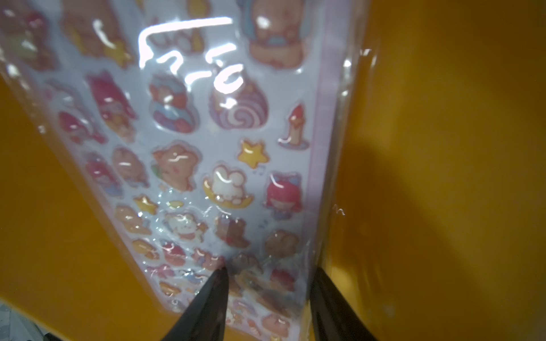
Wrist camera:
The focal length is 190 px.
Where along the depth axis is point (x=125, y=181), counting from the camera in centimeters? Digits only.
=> 8.4
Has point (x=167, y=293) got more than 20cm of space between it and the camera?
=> no
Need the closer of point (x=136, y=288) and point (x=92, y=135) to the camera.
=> point (x=92, y=135)
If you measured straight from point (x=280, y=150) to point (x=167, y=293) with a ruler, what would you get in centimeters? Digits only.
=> 12.1
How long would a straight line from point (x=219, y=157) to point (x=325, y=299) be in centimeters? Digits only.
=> 6.4
